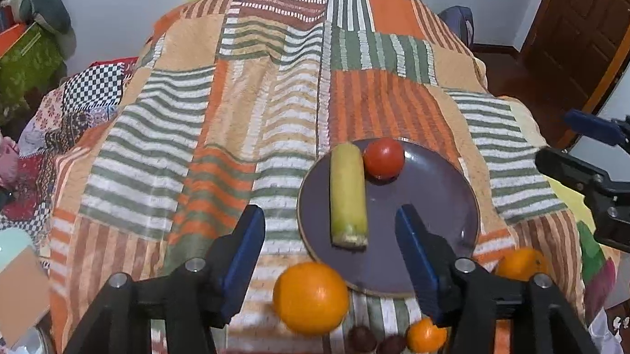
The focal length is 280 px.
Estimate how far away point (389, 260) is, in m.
0.248
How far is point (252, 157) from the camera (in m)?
0.332
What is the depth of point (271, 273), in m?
0.237
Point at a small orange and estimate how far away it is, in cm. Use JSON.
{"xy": [309, 294], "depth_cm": 18.2}
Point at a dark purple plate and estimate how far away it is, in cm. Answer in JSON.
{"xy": [428, 183], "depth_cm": 31.1}
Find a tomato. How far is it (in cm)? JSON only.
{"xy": [382, 154], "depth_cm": 29.7}
